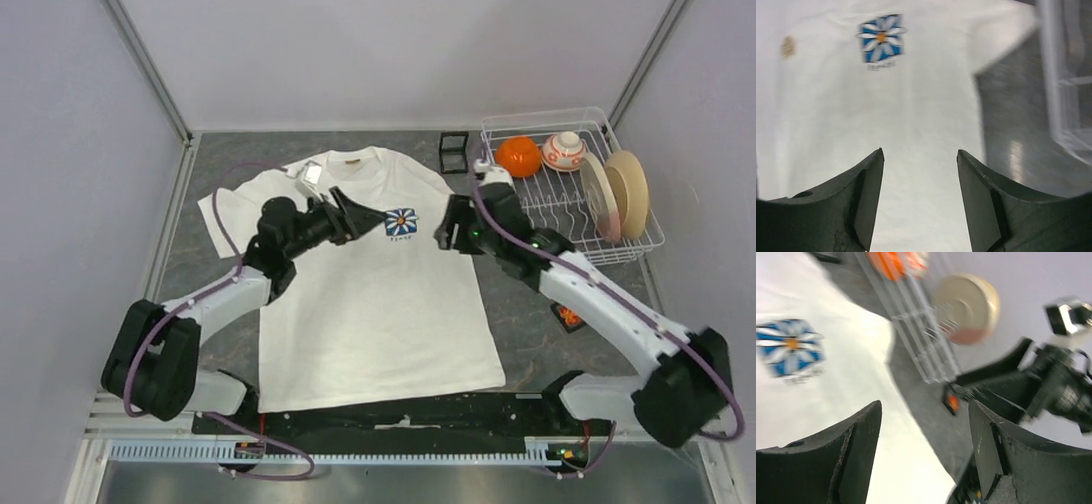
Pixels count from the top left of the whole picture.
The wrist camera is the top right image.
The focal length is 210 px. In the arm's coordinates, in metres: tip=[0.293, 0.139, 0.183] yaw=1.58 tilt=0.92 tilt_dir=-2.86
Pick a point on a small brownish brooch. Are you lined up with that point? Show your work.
Small brownish brooch: pixel (787, 47)
Spot straight below the gripper: (958, 140)
Error right in the picture ≈ -0.341 m
Error up in the picture ≈ 0.183 m
Picture right, in the arm's axes = (cos(yaw), sin(yaw)) = (cos(1.58), sin(1.58)) = (-0.009, 1.000)
Picture up, in the arm's axes = (-sin(yaw), cos(yaw)) = (-1.000, -0.009)
Move = error right * picture right + error up * picture up = -0.341 * (-0.009, 1.000) + 0.183 * (-1.000, -0.009) = (-0.180, -0.343) m
Goal = tip + move = (0.293, 0.139) + (-0.180, -0.343) = (0.113, -0.204) m
Distance to move = sqrt((-0.180)^2 + (-0.343)^2) = 0.387 m
Lined up (within 0.02 m)? 0.387 >= 0.02, so no
